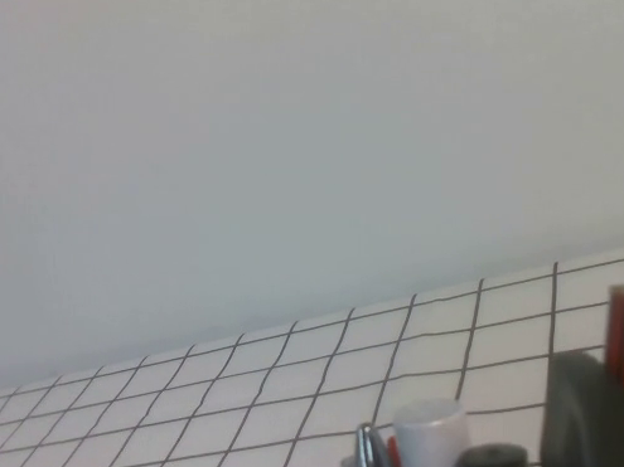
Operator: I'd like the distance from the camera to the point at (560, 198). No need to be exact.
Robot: About 47 cm from the camera.
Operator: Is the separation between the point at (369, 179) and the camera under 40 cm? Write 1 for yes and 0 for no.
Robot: 0
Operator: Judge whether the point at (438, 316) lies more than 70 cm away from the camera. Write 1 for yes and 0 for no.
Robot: 0
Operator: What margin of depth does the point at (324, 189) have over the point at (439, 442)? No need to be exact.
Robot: About 37 cm further away.
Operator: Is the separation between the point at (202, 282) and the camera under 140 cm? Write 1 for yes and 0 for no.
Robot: 1
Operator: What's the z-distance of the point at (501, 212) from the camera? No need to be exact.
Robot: That's 49 cm.
